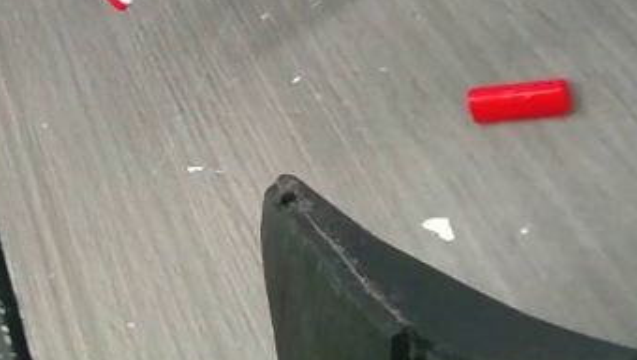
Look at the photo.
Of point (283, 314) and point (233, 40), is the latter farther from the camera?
yes
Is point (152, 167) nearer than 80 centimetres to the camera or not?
yes
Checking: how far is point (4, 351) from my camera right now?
Point (4, 351) sits about 37.1 centimetres away.
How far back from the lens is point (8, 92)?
Close to 40.9 centimetres.
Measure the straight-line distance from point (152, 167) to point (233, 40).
Around 6.7 centimetres, point to point.
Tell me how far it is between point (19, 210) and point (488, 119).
Best guess: 22.7 centimetres.
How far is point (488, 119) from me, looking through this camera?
Estimated at 29.3 centimetres.
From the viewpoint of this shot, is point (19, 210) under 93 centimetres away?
yes
